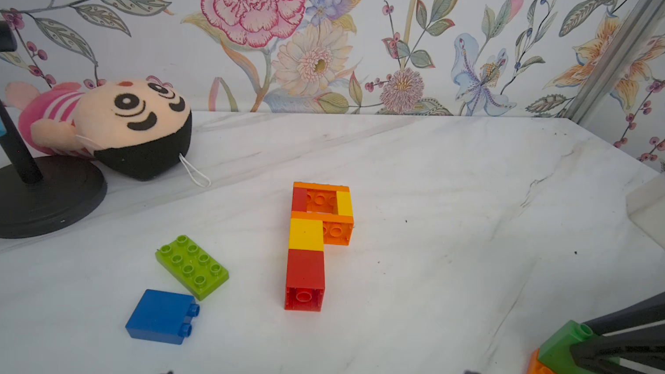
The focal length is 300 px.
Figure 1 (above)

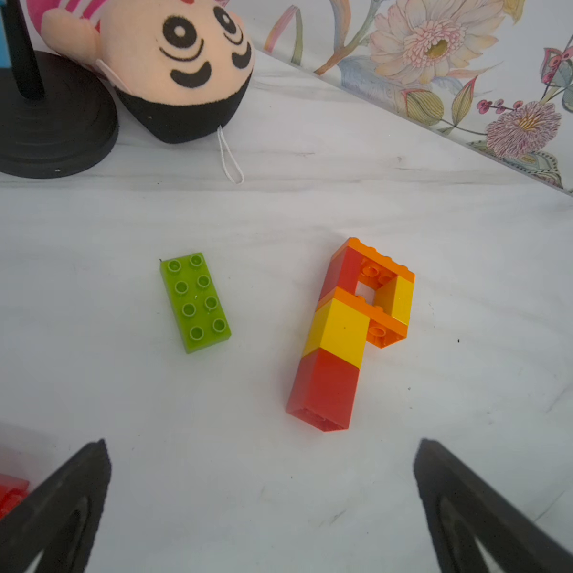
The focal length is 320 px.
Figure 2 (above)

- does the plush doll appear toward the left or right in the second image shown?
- Left.
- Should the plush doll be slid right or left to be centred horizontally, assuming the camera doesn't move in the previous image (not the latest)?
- Right.
